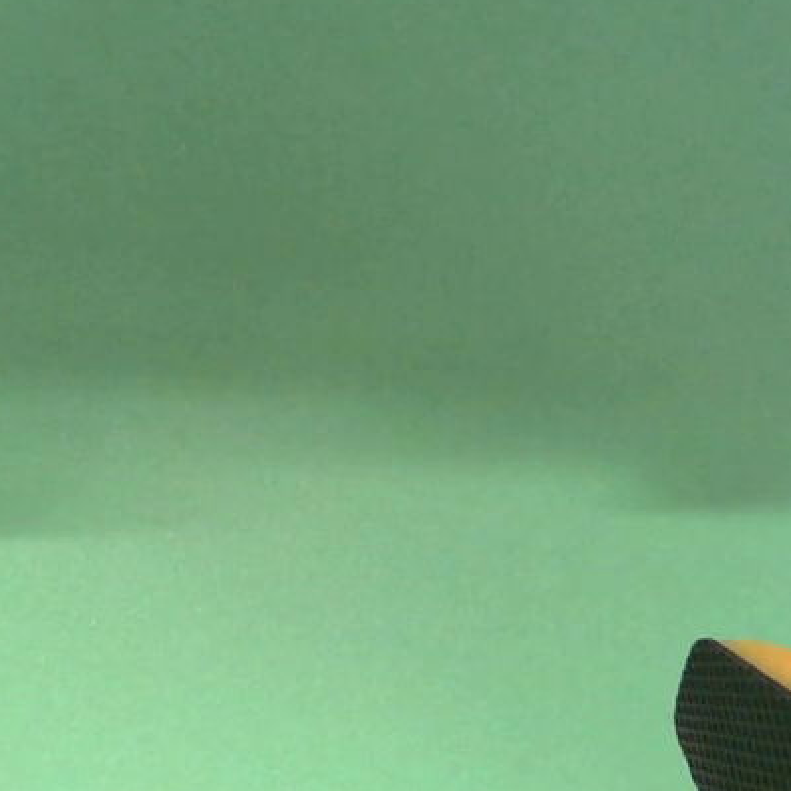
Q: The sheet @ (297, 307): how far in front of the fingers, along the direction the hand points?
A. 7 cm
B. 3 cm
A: B
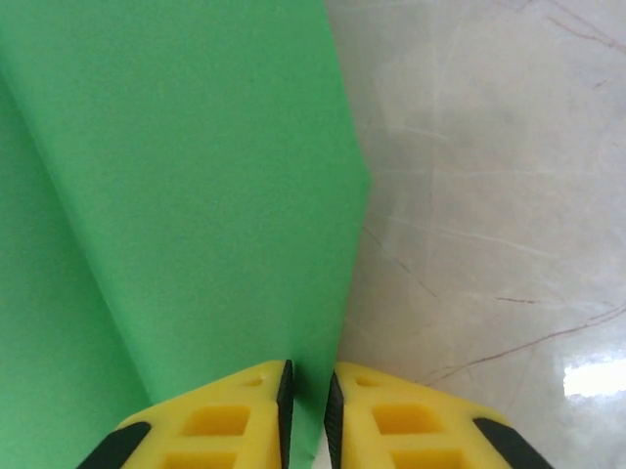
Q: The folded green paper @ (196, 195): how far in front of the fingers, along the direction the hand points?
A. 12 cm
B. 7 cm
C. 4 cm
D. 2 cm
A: D
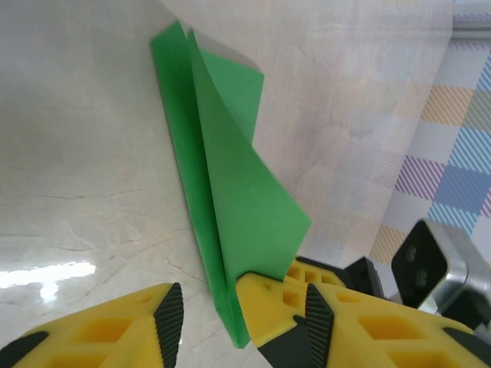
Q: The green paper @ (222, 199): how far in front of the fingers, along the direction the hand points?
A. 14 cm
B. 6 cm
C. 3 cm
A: B
